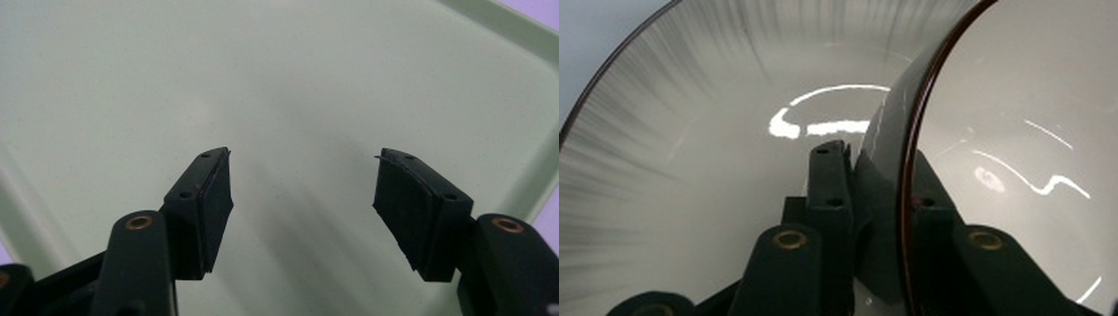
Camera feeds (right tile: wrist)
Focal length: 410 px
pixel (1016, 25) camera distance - 0.139 metres
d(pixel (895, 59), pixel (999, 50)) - 0.083 metres
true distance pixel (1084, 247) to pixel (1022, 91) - 0.077 metres
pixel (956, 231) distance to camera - 0.079 metres
